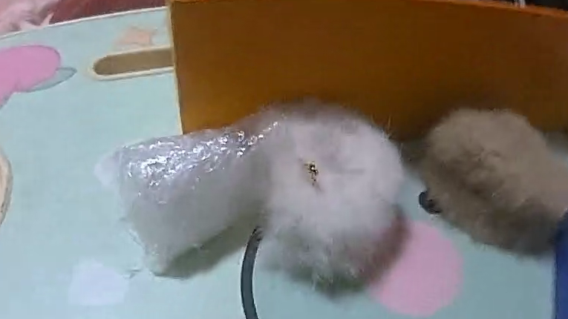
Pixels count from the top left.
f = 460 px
Distance between the orange box at (341,30) and the white pom-pom at (333,220) please
(in cm) Roughly is fine. Digits only.
5
how wide would u say the white pom-pom at (333,220) is
(in cm) Roughly is fine. Digits only.
4
